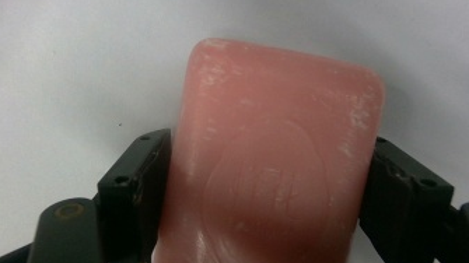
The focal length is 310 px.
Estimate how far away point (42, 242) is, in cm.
5.4
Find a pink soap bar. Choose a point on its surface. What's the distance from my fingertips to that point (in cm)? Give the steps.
Where the fingertips would meet: at (251, 156), depth ≈ 11.2 cm
Pink soap bar: at (276, 134), depth ≈ 6.8 cm
Ahead = object depth - fingertip depth = 6.8 - 11.2 = -4.4 cm
Right of the fingertips ≈ 0.2 cm
Down from the fingertips ≈ -0.7 cm
Straight-line distance = sqrt(ahead^2 + right^2 + down^2) = sqrt((-4.4)^2 + 0.2^2 + (-0.7)^2) = 4.5 cm
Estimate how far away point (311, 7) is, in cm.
10.6
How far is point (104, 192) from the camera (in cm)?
6.4
